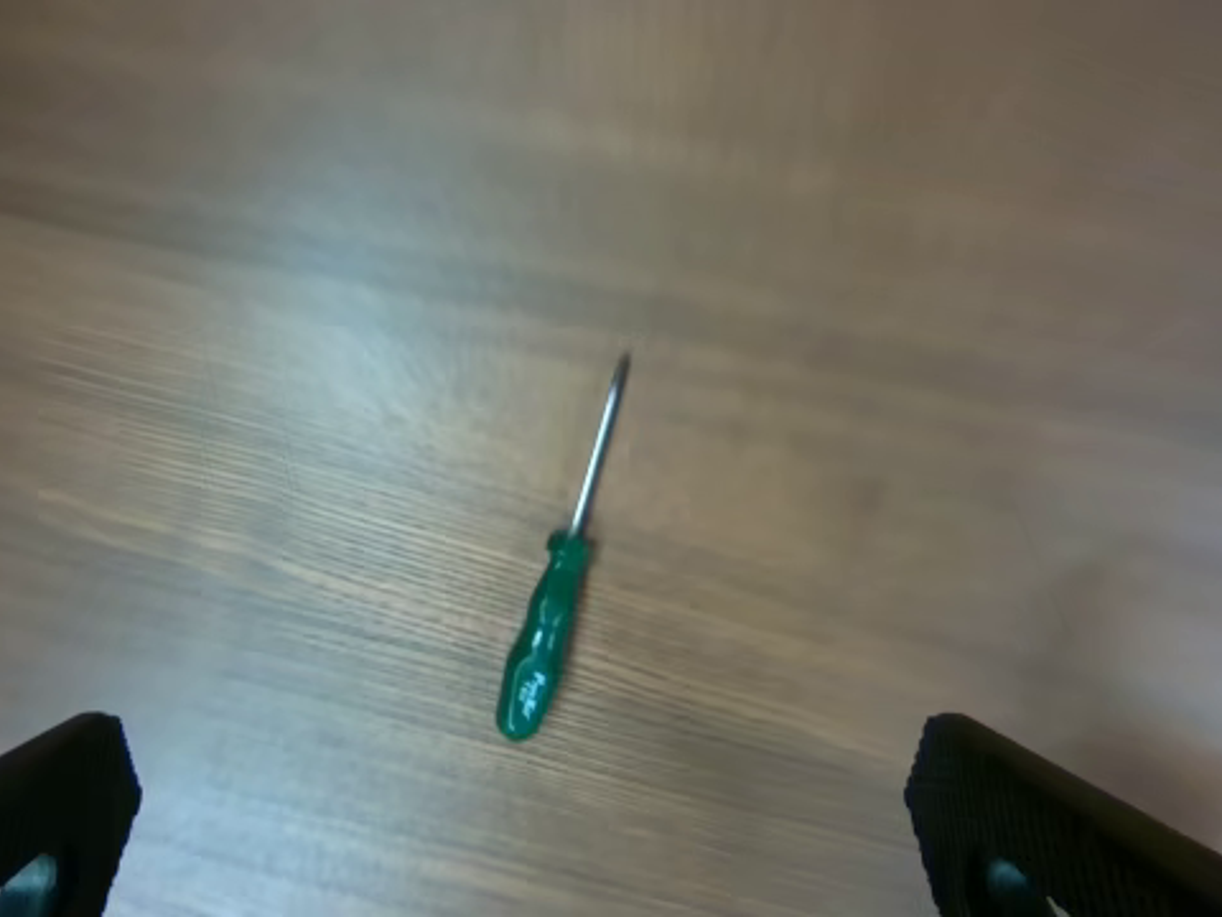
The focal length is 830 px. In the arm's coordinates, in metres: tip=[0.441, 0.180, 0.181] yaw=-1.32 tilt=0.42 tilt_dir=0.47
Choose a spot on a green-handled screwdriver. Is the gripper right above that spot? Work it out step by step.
Green-handled screwdriver: pixel (535, 658)
Going straight down, the gripper lands at: (582, 538)
Gap right in the image ≈ -0.015 m
Gap up in the image ≈ -0.039 m
Image right, in the arm's axes = (cos(yaw), sin(yaw)) = (cos(-1.32), sin(-1.32)) = (0.248, -0.969)
Image up, in the arm's axes = (-sin(yaw), cos(yaw)) = (0.969, 0.248)
Move = gap right × image right + gap up × image up = -0.015 × (0.248, -0.969) + (-0.039) × (0.969, 0.248) = (-0.042, 0.005) m
Target = tip + move = (0.441, 0.180) + (-0.042, 0.005) = (0.399, 0.185) m
Length of the move = √((-0.042)² + 0.005²) = 0.042 m
Lined up (within 0.02 m)? 0.042 ≥ 0.02, so no
